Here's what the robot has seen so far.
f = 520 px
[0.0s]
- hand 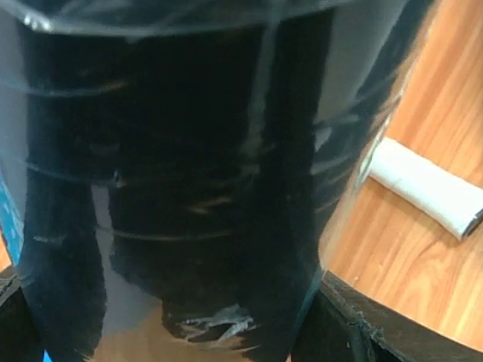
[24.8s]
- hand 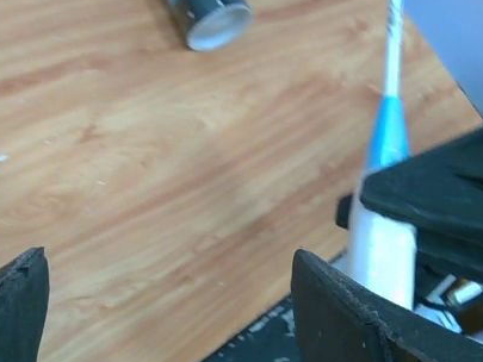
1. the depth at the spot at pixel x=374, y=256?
roughly 21.0 centimeters
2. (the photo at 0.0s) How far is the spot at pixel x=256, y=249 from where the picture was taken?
roughly 7.6 centimeters
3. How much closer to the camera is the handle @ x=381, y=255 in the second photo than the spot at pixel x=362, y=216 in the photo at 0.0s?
13.5 centimeters
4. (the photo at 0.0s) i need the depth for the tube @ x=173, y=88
roughly 5.4 centimeters
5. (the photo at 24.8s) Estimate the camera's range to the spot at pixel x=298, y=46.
roughly 59.6 centimeters
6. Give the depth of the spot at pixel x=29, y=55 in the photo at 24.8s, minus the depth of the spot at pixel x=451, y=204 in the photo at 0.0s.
10.9 centimeters
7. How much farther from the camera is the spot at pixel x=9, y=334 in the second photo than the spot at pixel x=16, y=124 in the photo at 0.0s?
4.5 centimeters
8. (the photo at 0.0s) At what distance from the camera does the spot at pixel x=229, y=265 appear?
roughly 7.6 centimeters
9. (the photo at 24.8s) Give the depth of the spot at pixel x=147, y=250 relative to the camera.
roughly 40.4 centimeters
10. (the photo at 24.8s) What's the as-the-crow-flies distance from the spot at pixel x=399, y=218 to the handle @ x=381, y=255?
roughly 1.7 centimeters
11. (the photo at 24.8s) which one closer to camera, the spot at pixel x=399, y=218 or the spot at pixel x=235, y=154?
the spot at pixel x=399, y=218
